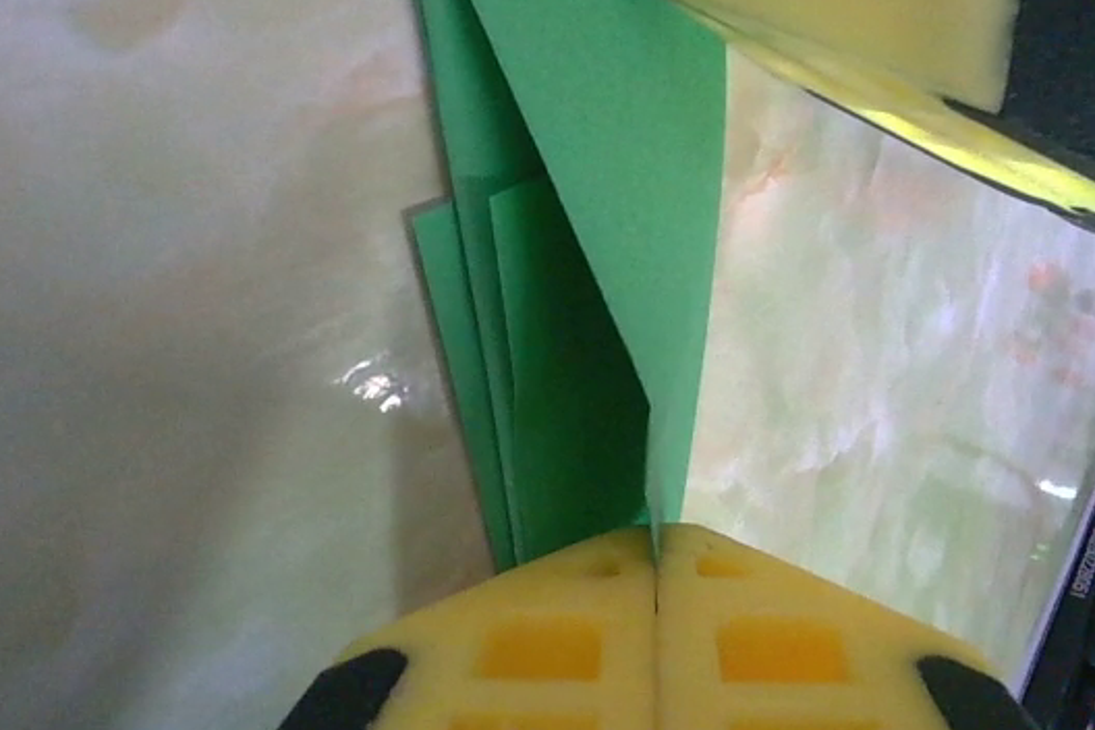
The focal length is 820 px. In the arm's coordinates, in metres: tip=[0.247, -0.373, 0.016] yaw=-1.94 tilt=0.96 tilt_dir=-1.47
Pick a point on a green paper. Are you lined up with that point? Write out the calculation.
Green paper: at (575, 77)
Going straight down, the gripper lands at: (648, 514)
Offset right in the image ≈ -0.013 m
Offset up in the image ≈ 0.048 m
Image right, in the arm's axes = (cos(yaw), sin(yaw)) = (cos(-1.94), sin(-1.94)) = (-0.361, -0.933)
Image up, in the arm's axes = (-sin(yaw), cos(yaw)) = (0.933, -0.361)
Move = offset right × image right + offset up × image up = -0.013 × (-0.361, -0.933) + 0.048 × (0.933, -0.361) = (0.049, -0.005) m
Target = tip + move = (0.247, -0.373) + (0.049, -0.005) = (0.296, -0.378) m
Distance to move = √(0.049² + (-0.005)²) = 0.049 m
Lined up (within 0.02 m)? 0.049 ≥ 0.02, so no
